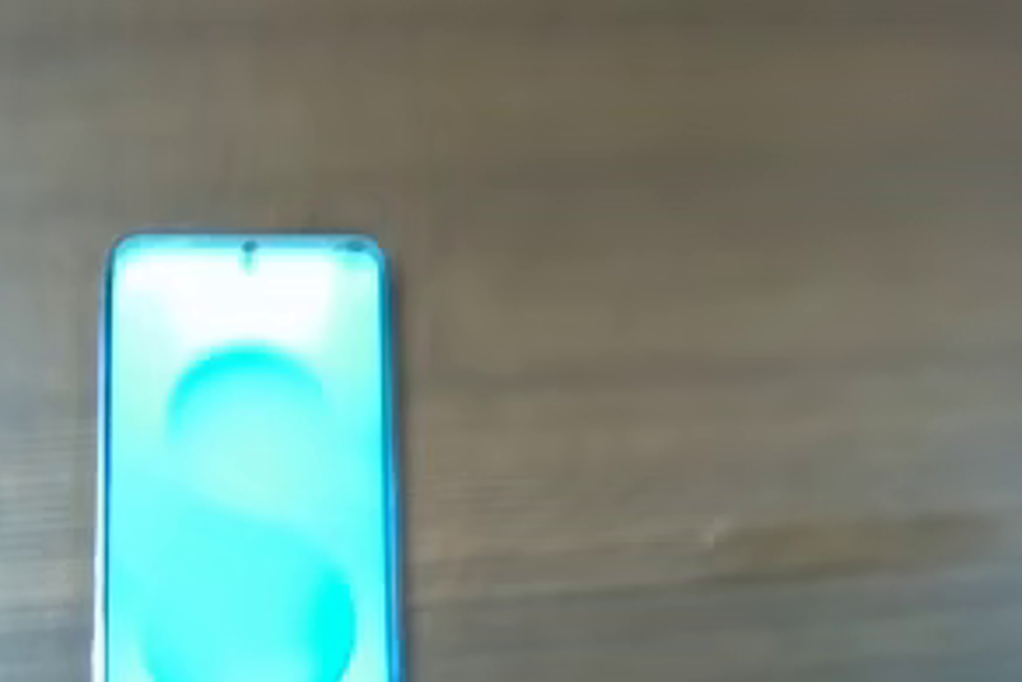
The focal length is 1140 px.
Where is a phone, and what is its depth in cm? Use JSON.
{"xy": [246, 620], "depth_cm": 27.1}
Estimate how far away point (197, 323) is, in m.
0.28
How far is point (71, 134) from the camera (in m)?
0.29
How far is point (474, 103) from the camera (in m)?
0.31
